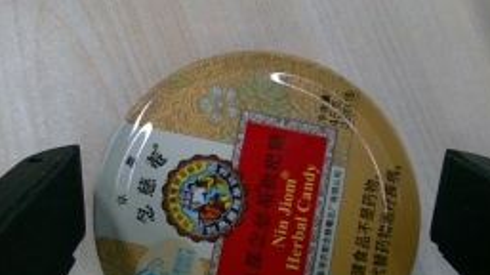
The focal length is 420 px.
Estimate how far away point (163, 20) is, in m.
0.119
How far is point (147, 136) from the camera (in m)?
0.090
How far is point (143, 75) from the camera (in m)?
0.117
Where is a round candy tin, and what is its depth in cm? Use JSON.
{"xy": [258, 203], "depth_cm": 8.8}
